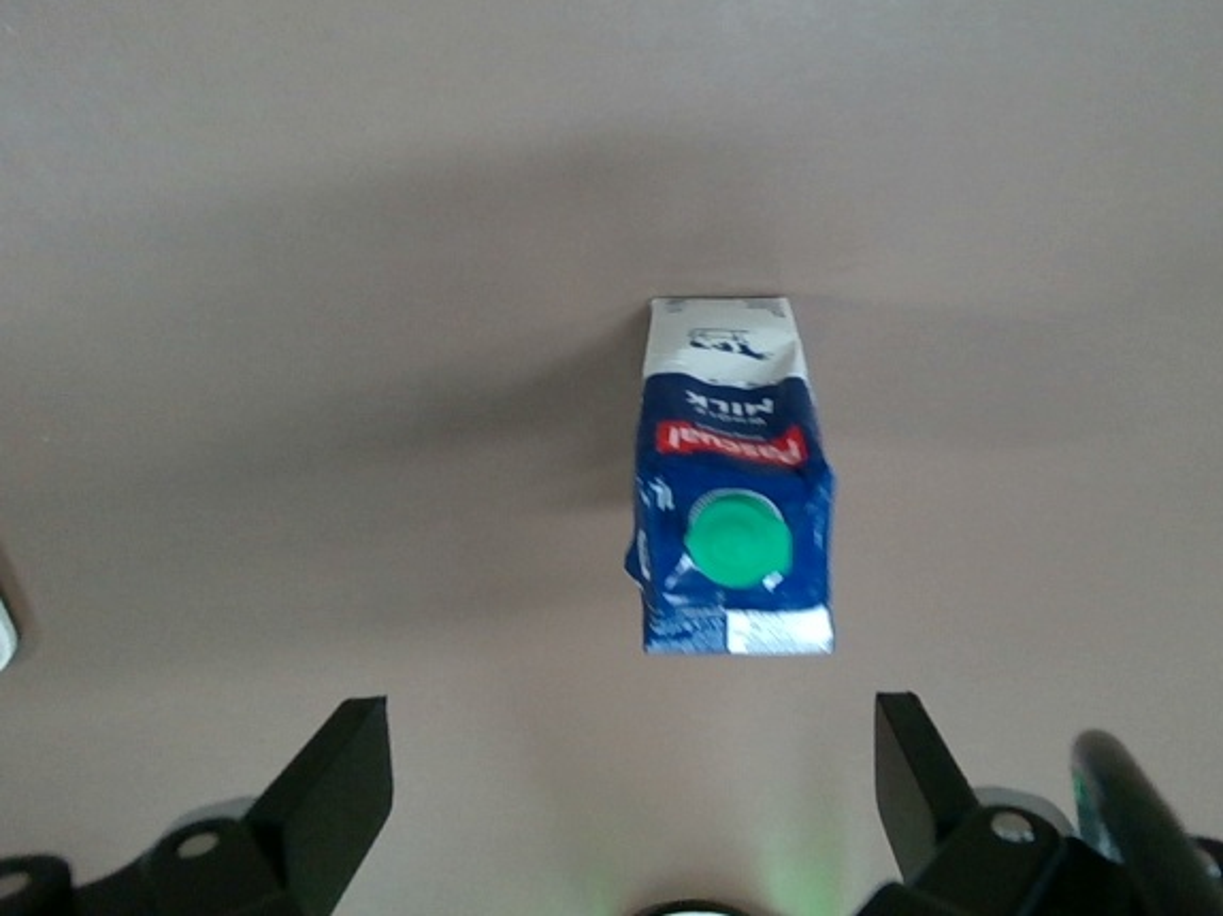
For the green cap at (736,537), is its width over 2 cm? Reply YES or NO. YES
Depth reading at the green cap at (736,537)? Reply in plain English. Relative to the camera, the green cap at (736,537) sits at a depth of 27.6 cm.
